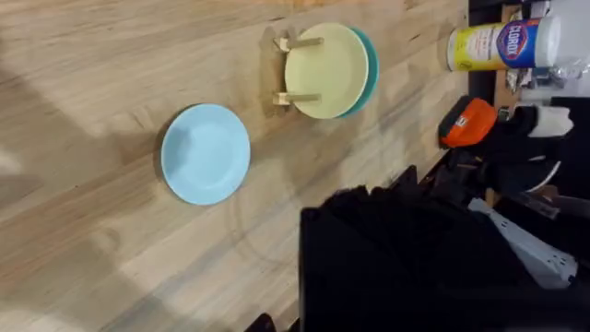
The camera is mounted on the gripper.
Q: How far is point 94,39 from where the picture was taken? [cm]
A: 29.1 centimetres
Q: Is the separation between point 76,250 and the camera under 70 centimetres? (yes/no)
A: yes
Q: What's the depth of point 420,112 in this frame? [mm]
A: 791 millimetres
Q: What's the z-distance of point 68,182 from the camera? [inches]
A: 11.5 inches
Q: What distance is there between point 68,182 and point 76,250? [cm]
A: 6.3 centimetres
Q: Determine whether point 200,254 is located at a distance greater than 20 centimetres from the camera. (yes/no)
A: yes
